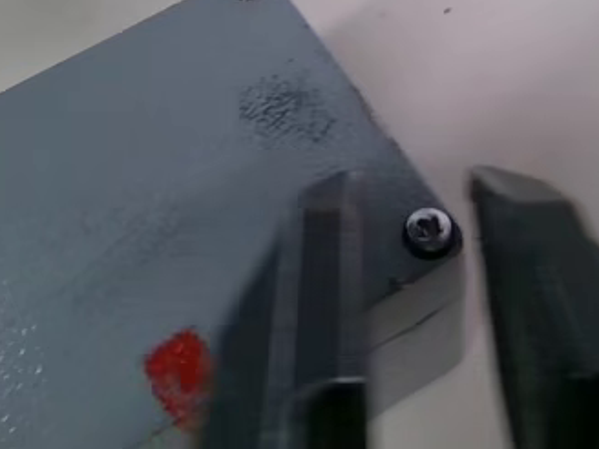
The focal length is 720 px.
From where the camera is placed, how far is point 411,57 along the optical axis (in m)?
0.183

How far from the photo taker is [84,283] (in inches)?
4.28

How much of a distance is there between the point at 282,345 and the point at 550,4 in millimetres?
147

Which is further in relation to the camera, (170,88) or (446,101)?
(446,101)

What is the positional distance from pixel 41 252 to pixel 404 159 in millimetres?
58

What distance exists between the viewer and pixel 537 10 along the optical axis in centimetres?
18.2

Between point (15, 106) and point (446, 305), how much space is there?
0.084 m

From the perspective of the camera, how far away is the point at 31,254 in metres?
0.113

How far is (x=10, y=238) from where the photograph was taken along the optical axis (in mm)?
116

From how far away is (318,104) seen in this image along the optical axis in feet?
0.386

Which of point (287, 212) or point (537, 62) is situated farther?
point (537, 62)

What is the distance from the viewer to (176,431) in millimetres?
101

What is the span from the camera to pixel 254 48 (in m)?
0.127

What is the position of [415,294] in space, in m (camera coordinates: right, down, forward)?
(0.017, 0.010, 0.102)

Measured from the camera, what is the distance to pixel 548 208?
0.089 metres

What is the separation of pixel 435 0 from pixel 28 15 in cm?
12.6

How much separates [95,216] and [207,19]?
0.044 metres

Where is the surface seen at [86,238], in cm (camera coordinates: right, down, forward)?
(-3.2, 0.2, 11.2)

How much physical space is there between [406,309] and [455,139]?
74mm

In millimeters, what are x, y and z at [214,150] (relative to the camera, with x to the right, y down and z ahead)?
(-13, -12, 116)

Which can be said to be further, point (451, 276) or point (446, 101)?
point (446, 101)
